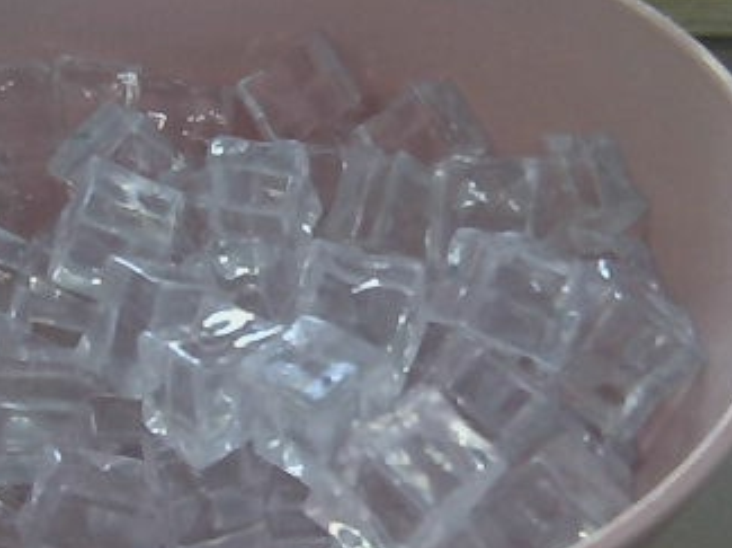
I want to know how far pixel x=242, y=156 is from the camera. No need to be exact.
251 mm.
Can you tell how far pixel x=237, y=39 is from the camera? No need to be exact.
274 mm.
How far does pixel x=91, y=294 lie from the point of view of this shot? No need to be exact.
210 mm.
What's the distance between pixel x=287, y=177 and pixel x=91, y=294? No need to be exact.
58 mm.
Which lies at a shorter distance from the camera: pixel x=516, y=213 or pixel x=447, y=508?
Pixel x=447, y=508.
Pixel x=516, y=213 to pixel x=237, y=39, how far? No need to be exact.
90 mm.
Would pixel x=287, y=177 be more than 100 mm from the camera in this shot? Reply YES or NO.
YES.
